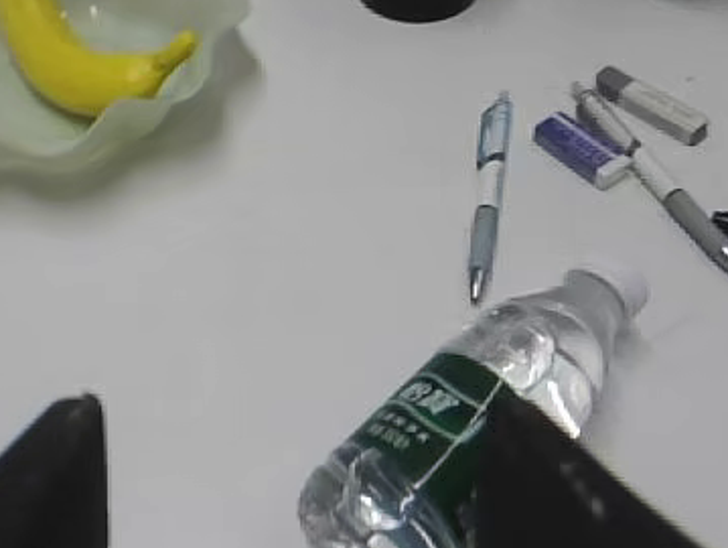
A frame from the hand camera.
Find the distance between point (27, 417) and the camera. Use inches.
It's 16.6 in away.

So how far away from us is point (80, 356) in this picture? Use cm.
44.2 cm, roughly.

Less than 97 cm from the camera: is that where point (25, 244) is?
yes

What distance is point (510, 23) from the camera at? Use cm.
Depth: 60.6 cm.

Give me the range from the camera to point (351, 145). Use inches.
Roughly 21.0 in from the viewpoint.

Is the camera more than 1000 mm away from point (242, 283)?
no

